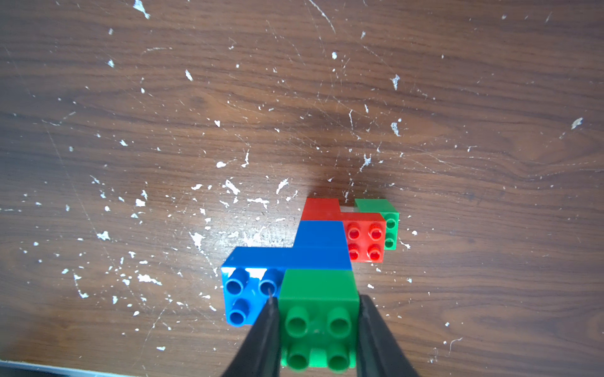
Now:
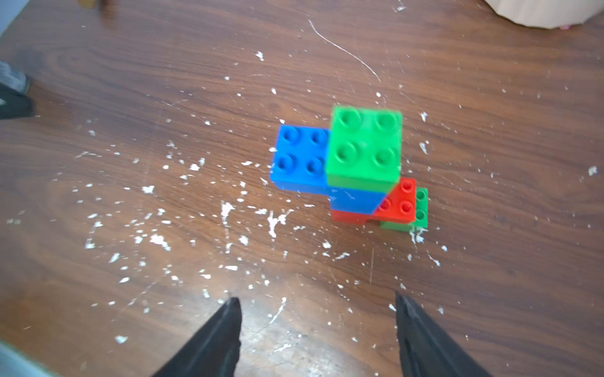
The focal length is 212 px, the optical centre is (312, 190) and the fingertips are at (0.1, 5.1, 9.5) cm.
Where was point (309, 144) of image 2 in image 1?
[258, 295]
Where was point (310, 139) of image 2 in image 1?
[259, 291]
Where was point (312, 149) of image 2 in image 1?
[263, 300]
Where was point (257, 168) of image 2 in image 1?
[211, 190]
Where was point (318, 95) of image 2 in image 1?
[252, 72]
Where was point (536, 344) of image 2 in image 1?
[480, 286]
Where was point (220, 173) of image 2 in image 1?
[172, 204]
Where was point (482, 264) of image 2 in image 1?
[446, 239]
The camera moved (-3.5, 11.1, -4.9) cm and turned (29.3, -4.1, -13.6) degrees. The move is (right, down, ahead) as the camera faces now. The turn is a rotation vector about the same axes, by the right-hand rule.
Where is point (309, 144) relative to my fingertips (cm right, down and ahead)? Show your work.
In image 1: (258, 295)
Lens distortion: small
Without the rotation = (258, 295) rotated by (-29.3, 4.1, 13.6) degrees = (198, 463)
Disparity in y = 463 - 144 = 319 px
Pixels from centre = 463 - 190 = 273 px
Depth = (focal length * move down - pixels from centre * move ahead) / disparity = (212 * 11.1 - 273 * (-4.9)) / 319 = (2353.2 - (-1337.7)) / 319 = 3690.9 / 319 = 11.6 cm
Right of the camera = (x - centre x) * depth / focal length = (309 - 312) * 11.6 / 212 = -0.2 cm
Down from the camera = (y - centre y) * depth / focal length = (144 - 190) * 11.6 / 212 = -2.5 cm
Offset = (right, down, depth) - fingertips = (-0.2, -2.5, 11.6) - (0.1, 5.1, 9.5) = (-0.3, -7.6, 2.1) cm
Would closing now pinch that exact spot? no
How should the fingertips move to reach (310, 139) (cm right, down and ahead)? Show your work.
In image 1: (259, 291)
Lens distortion: small
Without the rotation = (259, 291) rotated by (-29.3, 4.1, 13.6) degrees = (202, 455)
Disparity in y = 455 - 139 = 316 px
Pixels from centre = 455 - 190 = 265 px
Depth = (focal length * move down - pixels from centre * move ahead) / disparity = (212 * 11.1 - 265 * (-4.9)) / 316 = (2353.2 - (-1298.5)) / 316 = 3651.7 / 316 = 11.6 cm
Right of the camera: about -0.1 cm
Down from the camera: about -2.6 cm
Offset = (right, down, depth) - fingertips = (-0.1, -2.6, 11.6) - (0.1, 5.1, 9.5) = (-0.2, -7.7, 2.1) cm
Would closing now pinch that exact spot? no
